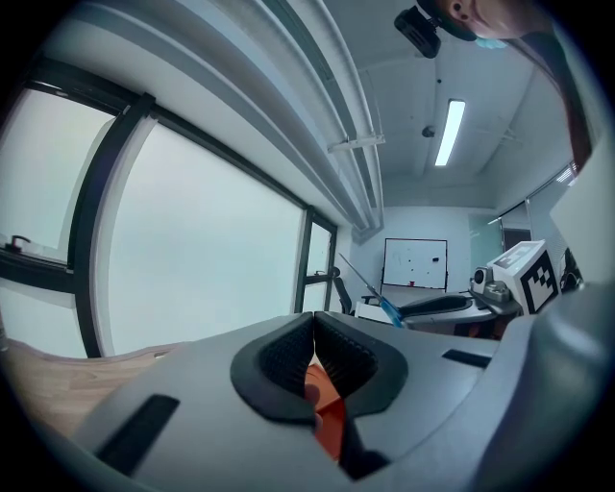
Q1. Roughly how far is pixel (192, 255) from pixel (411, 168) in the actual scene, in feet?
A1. 12.1

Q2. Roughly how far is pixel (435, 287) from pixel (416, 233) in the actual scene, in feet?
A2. 3.7

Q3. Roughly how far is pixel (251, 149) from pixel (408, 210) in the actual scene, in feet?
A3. 10.2

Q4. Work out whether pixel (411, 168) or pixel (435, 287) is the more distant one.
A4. pixel (411, 168)

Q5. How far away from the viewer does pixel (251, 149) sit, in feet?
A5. 2.5

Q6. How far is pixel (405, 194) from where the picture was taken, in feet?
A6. 9.0

